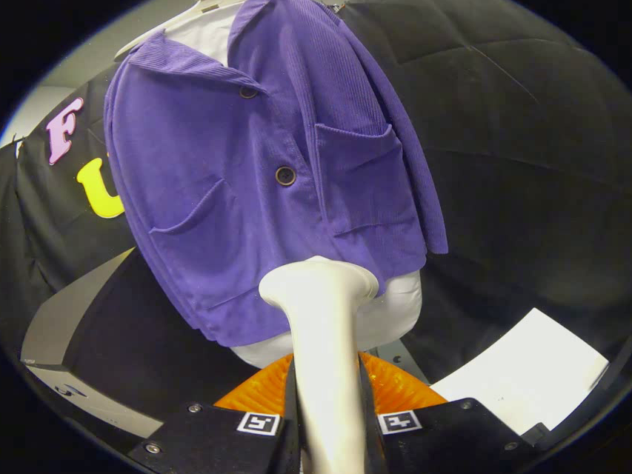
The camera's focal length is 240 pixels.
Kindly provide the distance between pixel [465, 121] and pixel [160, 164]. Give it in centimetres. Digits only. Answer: 68.7
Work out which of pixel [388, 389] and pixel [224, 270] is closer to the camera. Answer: pixel [388, 389]
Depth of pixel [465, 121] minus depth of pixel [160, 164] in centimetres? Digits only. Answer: 25.7
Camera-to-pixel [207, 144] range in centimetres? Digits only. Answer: 23.5
